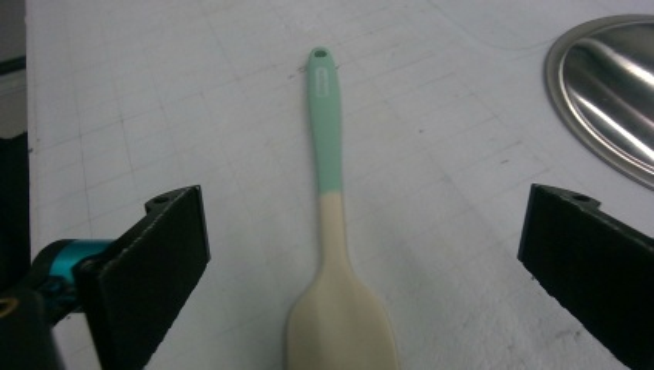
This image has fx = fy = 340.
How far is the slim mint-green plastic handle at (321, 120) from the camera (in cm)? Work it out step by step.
Physical size ≈ 1.6 cm
Opposite edges: (311, 121), (340, 120)
Size in the image = √((340 − 311)² + (121 − 120)²) = 29 px
Depth = focal length × physical size ÷ size in the image = 340 × 1.6 ÷ 29 = 18.8 cm
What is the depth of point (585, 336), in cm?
12.6
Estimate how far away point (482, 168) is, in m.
0.167
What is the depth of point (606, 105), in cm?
17.6
